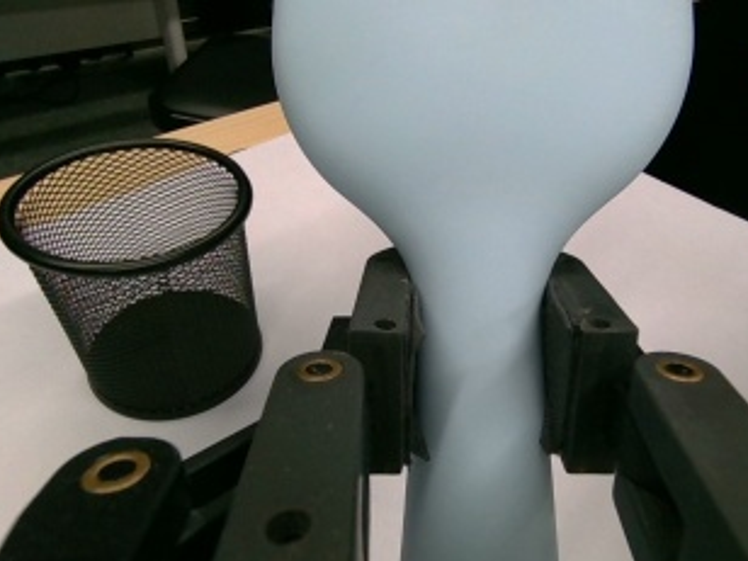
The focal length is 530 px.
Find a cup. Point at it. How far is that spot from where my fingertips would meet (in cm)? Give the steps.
Where the fingertips would meet: pixel (483, 301), depth ~ 11.2 cm
Cup: pixel (127, 280), depth ~ 18.5 cm
Forward = object depth - fingertip depth = 18.5 - 11.2 = 7.3 cm
Right of the fingertips ~ -11.9 cm
Down from the fingertips ~ -0.6 cm
Distance = sqrt(forward**2 + right**2 + down**2) = sqrt(7.3**2 + (-11.9)**2 + (-0.6)**2) = 14.0 cm
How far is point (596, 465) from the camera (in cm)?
8.6
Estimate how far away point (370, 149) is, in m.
0.078
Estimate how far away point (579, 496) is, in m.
0.247
